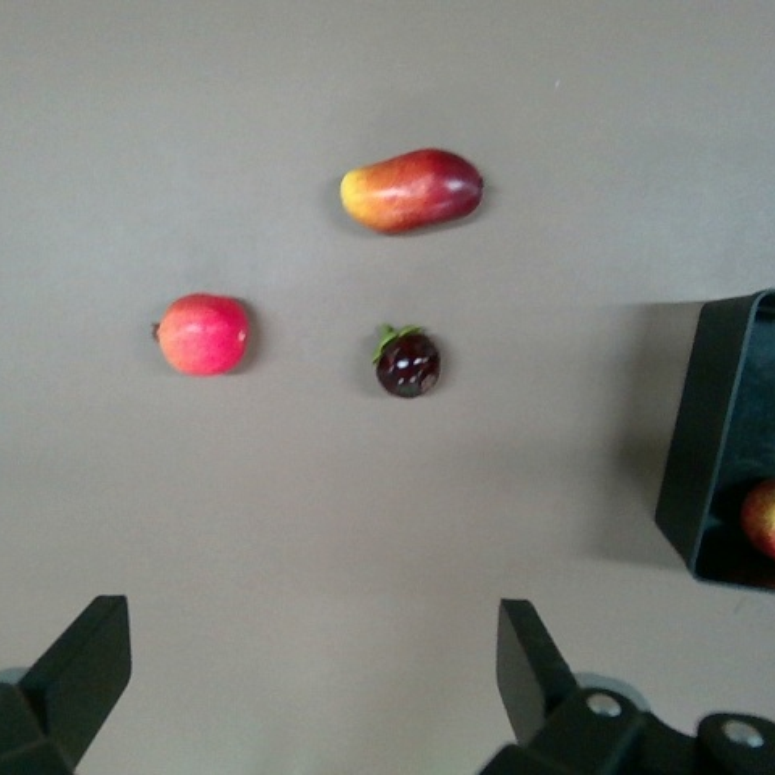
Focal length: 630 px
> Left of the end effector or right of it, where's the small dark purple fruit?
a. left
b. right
b
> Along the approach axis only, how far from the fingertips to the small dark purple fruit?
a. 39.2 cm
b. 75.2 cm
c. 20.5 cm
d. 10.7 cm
a
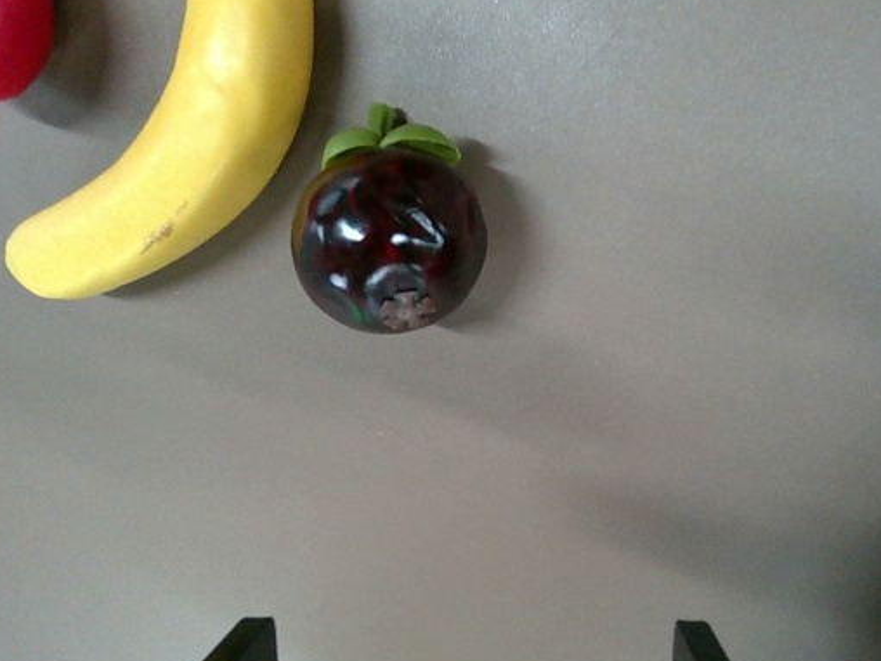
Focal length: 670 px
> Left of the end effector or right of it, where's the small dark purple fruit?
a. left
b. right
a
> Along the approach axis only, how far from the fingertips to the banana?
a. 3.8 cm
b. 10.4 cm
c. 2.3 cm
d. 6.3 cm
d
